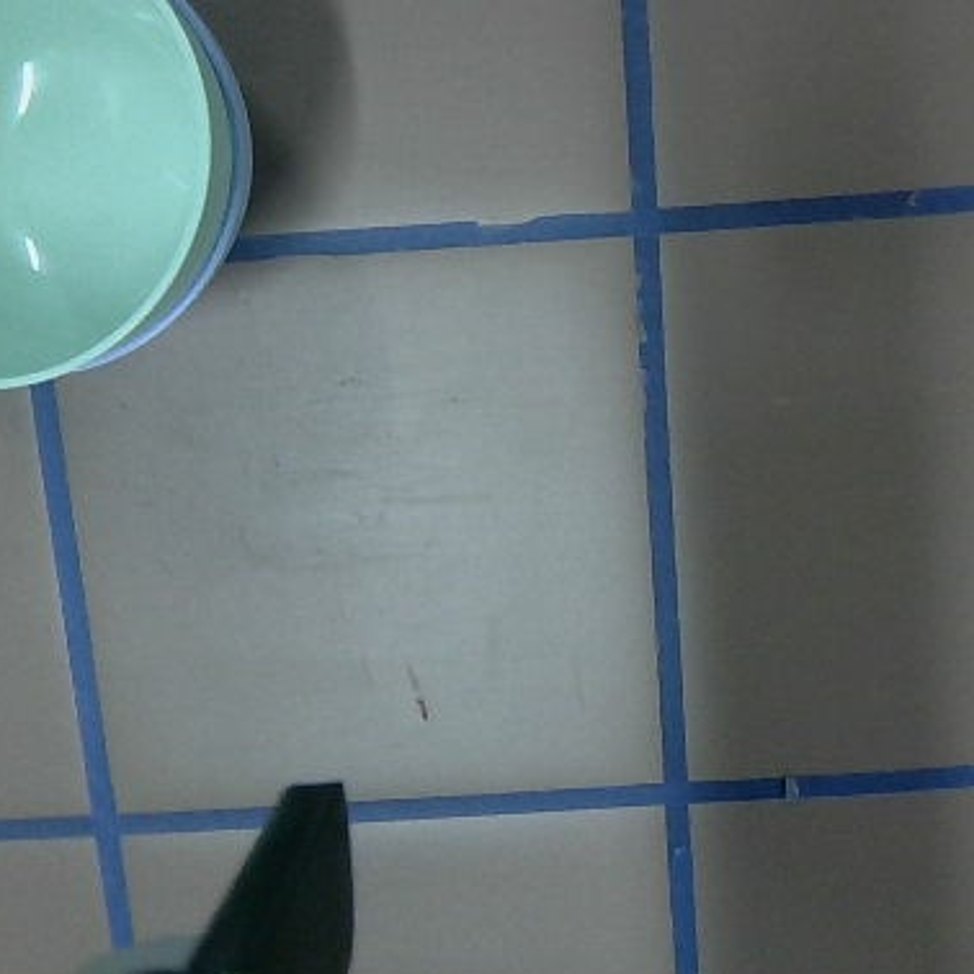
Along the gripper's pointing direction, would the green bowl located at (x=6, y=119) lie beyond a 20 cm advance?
Yes.
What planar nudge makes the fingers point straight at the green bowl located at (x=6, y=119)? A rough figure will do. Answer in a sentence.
Shift it 24 cm to the left and 12 cm up.
